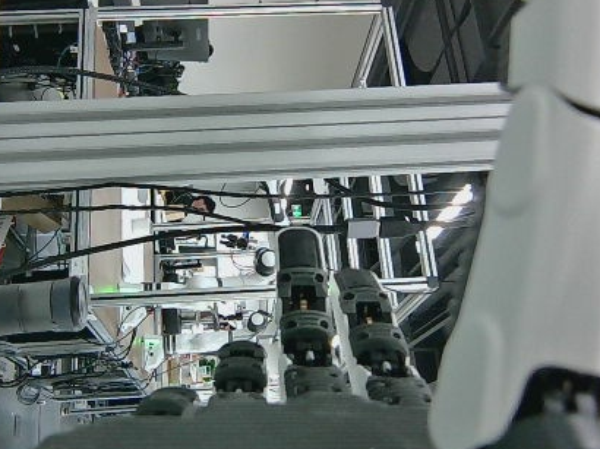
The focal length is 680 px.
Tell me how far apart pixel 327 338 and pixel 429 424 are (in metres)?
0.128

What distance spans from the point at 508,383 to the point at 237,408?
40 millimetres

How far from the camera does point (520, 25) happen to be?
0.298 ft

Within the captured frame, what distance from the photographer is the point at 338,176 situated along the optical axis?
51.9 cm

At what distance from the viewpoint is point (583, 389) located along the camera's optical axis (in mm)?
81

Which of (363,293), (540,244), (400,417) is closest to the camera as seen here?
(540,244)

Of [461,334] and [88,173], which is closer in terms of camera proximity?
[461,334]

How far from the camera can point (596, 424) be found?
3.08 inches

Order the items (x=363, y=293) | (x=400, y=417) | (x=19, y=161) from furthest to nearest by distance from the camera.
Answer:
(x=19, y=161)
(x=363, y=293)
(x=400, y=417)

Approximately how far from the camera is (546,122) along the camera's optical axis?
0.274ft

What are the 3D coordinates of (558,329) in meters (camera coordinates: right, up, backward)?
(0.029, -0.012, -0.080)

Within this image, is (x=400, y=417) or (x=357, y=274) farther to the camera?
(x=357, y=274)

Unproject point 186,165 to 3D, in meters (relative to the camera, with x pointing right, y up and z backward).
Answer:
(-0.084, 0.043, -0.498)

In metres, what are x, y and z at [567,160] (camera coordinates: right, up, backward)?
(0.031, 0.007, -0.081)

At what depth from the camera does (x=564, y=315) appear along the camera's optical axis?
8.0 centimetres

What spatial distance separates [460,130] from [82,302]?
629mm

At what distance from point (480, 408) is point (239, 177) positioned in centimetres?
43.5

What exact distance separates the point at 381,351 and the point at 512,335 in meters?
0.141

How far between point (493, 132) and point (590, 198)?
0.458 metres

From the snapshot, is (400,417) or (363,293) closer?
(400,417)

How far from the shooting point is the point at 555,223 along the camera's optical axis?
0.265 feet

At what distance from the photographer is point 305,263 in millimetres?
243

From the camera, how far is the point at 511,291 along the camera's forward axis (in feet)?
0.271
